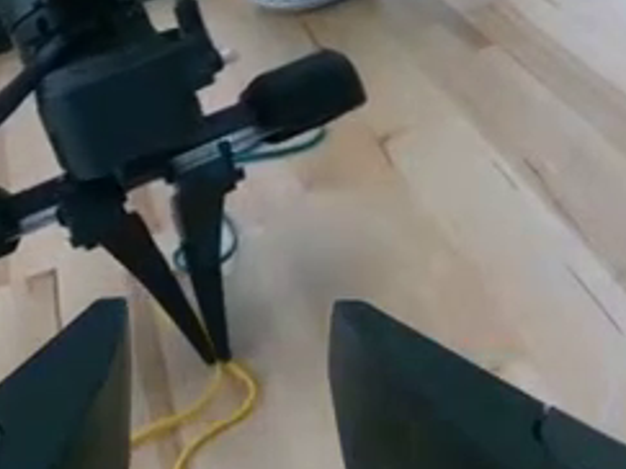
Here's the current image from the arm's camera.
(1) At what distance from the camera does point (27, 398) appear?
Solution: ~7 centimetres
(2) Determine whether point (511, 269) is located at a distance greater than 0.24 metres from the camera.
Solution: yes
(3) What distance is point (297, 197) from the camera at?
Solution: ~42 centimetres
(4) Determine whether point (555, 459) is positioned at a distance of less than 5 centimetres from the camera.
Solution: no
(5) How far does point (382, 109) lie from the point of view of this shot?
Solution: ~46 centimetres
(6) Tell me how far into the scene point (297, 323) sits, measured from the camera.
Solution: ~36 centimetres
